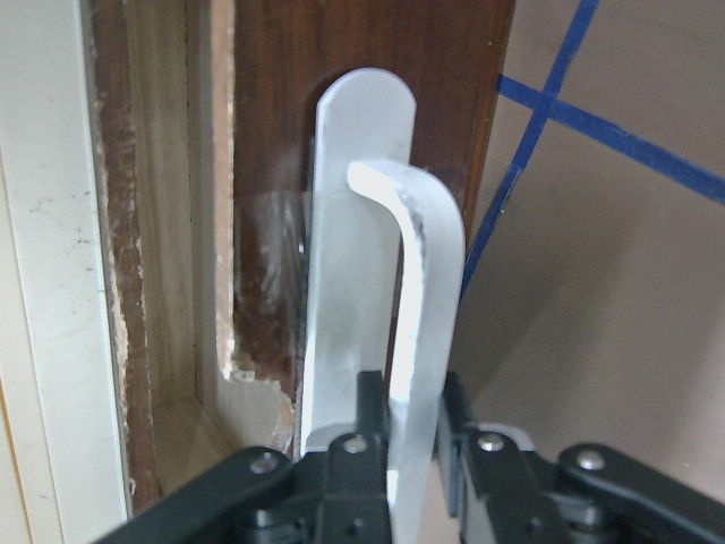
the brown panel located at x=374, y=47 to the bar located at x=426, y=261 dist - 2.1 in
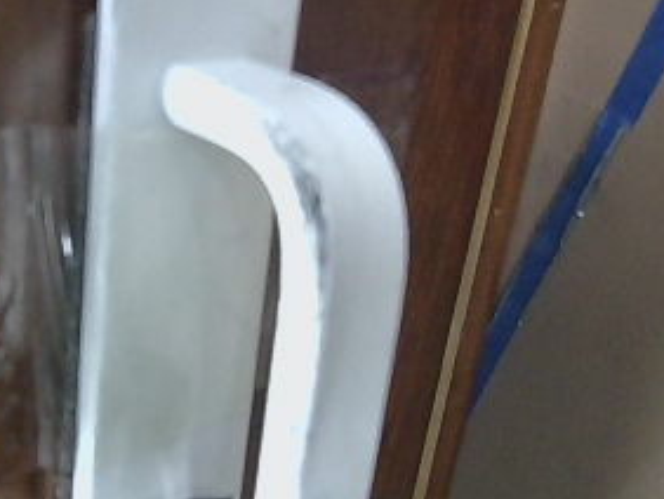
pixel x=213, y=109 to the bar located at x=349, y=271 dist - 1.1 in
